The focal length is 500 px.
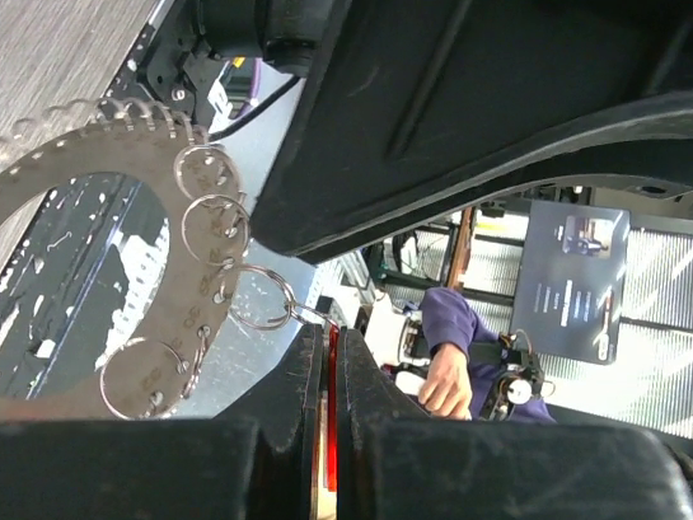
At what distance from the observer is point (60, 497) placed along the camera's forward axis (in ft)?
0.099

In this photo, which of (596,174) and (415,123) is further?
(596,174)

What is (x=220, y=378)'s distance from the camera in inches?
22.12

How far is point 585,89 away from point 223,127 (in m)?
0.434

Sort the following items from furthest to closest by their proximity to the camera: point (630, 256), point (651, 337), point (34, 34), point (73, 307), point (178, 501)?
point (630, 256) > point (651, 337) > point (73, 307) > point (34, 34) > point (178, 501)

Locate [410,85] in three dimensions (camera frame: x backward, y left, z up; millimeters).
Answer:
(-105, -13, 36)

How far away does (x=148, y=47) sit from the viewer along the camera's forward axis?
15.05 inches

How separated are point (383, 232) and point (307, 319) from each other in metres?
0.638

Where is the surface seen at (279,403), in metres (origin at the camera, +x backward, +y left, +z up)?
(-0.084, 0.012, -0.025)

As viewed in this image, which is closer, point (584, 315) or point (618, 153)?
point (618, 153)

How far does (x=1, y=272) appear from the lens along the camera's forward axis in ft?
0.980

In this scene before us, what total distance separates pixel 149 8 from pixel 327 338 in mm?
359

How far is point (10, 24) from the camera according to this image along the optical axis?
11.10 inches

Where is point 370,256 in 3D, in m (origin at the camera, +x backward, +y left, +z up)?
(-3.875, -0.185, 0.027)

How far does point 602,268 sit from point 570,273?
0.763 ft

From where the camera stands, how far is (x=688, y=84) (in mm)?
94

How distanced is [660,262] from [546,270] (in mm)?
876

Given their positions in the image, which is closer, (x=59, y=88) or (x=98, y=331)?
(x=59, y=88)

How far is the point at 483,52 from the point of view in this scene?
0.102 metres

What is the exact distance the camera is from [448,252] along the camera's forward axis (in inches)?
159.87

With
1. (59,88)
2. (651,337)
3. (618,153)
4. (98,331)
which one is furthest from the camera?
(651,337)

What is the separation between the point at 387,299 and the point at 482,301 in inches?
120.56

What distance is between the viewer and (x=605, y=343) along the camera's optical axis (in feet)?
11.948
